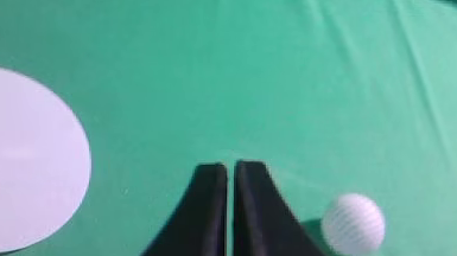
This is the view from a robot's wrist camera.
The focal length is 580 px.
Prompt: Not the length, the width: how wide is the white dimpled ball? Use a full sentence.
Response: The width of the white dimpled ball is 3.7 centimetres.

